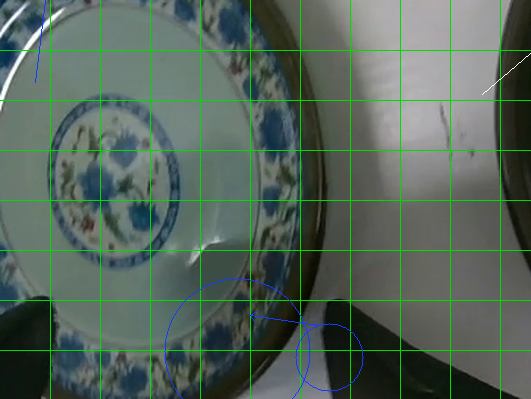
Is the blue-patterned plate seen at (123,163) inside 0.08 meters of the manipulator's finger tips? Yes
